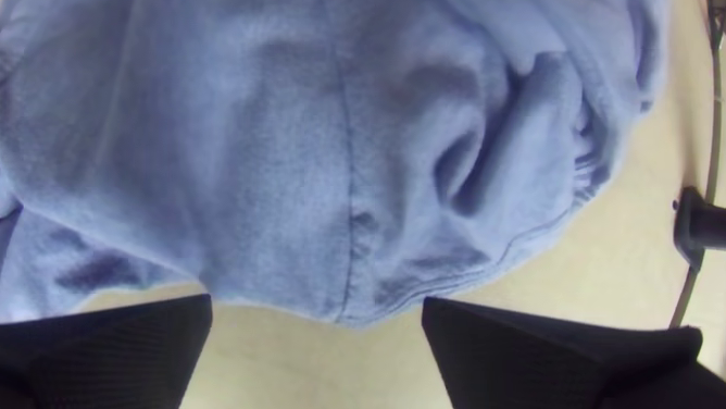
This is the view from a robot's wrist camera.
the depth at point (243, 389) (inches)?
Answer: 5.7
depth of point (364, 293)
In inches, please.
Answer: 4.7
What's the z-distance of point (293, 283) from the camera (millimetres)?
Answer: 114
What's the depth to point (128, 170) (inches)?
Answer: 3.7
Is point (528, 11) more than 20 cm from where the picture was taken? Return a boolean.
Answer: False
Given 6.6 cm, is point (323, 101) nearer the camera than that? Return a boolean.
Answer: False
